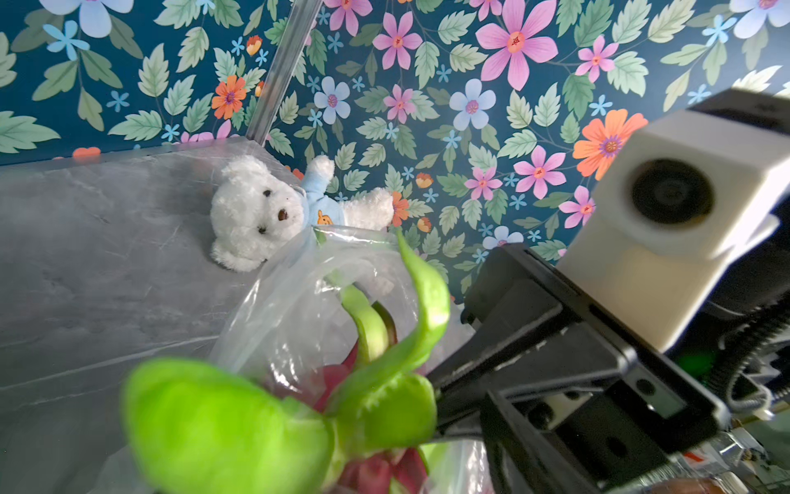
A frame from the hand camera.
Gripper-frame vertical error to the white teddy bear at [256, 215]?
down 3.8 cm
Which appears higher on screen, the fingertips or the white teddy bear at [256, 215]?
the white teddy bear at [256, 215]
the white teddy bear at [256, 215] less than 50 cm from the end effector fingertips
yep
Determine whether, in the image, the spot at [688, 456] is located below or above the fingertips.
below
